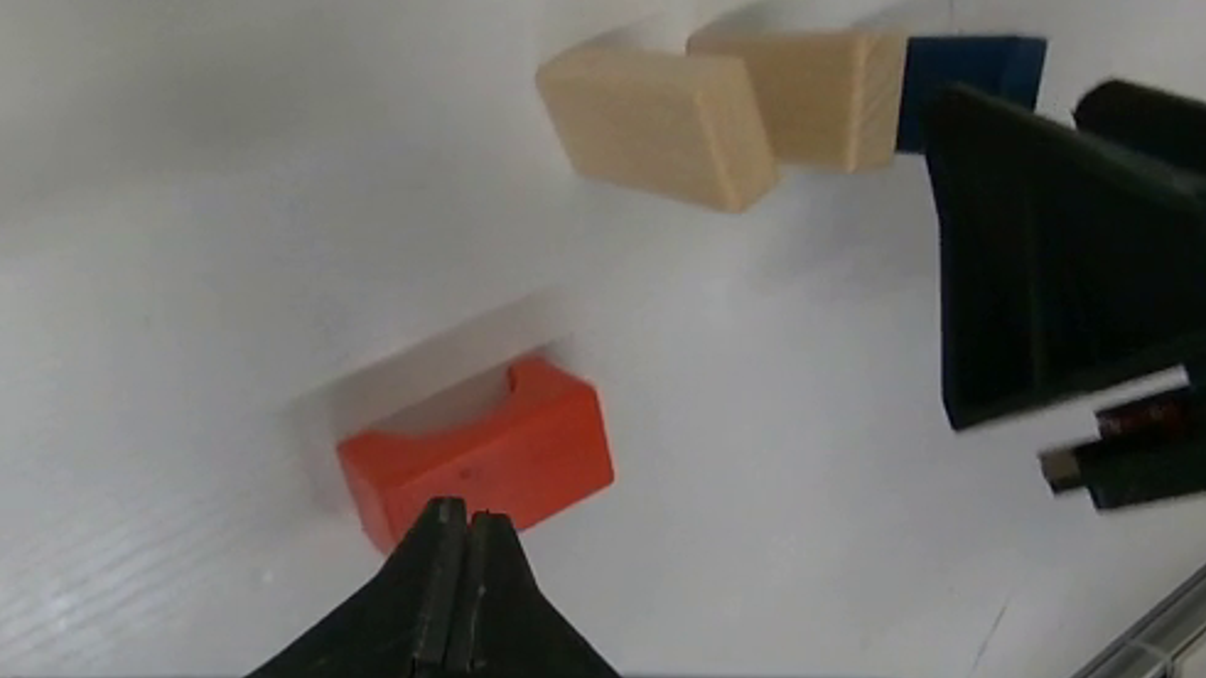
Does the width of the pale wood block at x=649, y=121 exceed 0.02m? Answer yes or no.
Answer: Yes
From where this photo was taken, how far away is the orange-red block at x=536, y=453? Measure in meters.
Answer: 0.232m
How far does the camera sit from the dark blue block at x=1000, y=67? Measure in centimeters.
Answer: 23.2cm
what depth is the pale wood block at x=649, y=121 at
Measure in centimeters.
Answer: 20.6cm
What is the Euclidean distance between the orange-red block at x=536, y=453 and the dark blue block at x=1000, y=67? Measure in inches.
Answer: 5.8in
